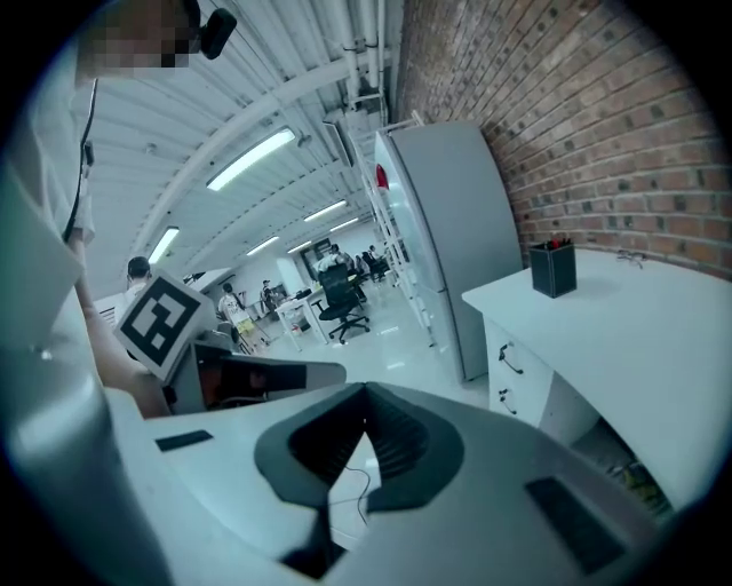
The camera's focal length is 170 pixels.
Q1. Estimate how far the drawers at (510,372) lies from the spot at pixel (344,333) in the physical scene. I need it in feet. Format: JSON
A1. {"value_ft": 7.8}

Q2. Estimate how far the spot at pixel (379,245) lies from the spot at pixel (352,378) in the physical scene. I need it in feet. Format: JSON
A2. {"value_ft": 11.8}

Q3. Estimate how far the spot at pixel (228,230) lies from the spot at pixel (328,204) in the physical scene. I need it in feet. Format: JSON
A3. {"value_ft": 8.0}

Q4. Estimate how far the spot at pixel (280,292) lies from the spot at pixel (483,370) in the physical scene. I need it in feet. Format: JSON
A4. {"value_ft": 13.8}

Q5. Identify the one closer to the camera: the spot at pixel (328,204) or the drawers at (510,372). Format: JSON
A5. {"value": "drawers at (510,372)"}

